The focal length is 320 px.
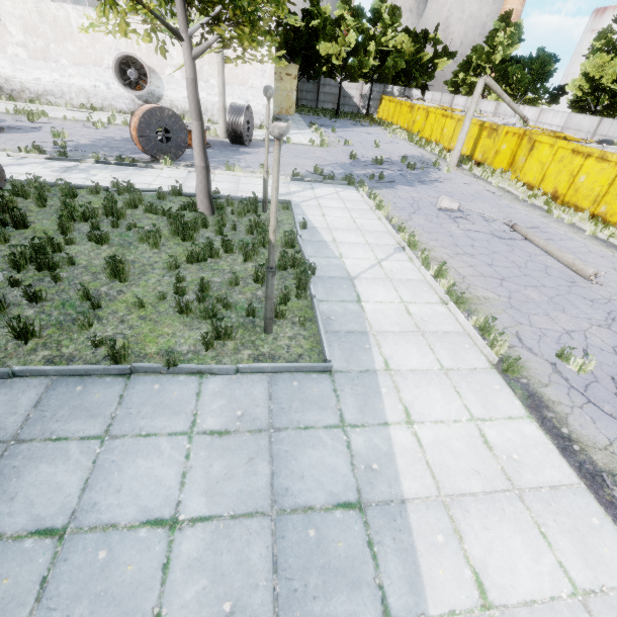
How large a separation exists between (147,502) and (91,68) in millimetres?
27340

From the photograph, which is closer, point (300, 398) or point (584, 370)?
point (300, 398)

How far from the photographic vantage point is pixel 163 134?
13.5m

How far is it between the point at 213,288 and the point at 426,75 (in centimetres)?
5004

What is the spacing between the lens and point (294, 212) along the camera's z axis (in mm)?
10502

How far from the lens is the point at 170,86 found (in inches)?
855

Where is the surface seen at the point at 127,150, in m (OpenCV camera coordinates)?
(-8.33, -7.31, 14.99)

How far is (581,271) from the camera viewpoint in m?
9.27

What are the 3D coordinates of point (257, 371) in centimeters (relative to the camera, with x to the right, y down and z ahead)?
(-79, 98, 506)

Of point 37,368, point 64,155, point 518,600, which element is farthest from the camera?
point 64,155

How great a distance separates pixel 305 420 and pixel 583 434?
13.7ft

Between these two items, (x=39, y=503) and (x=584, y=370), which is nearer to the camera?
(x=39, y=503)

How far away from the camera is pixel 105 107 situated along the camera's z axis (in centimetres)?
2202

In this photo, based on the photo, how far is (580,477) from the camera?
423 cm

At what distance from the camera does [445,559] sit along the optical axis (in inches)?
131

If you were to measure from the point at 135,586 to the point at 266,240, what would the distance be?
706cm

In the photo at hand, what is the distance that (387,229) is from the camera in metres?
10.6

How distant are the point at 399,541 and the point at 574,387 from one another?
4.38 meters

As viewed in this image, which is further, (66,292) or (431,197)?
(431,197)

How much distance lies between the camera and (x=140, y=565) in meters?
3.05

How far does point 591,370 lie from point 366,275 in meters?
4.76

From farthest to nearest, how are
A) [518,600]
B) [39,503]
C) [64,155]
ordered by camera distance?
[64,155]
[39,503]
[518,600]

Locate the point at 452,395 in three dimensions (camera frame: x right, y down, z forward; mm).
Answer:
(2295, 1391, 5133)
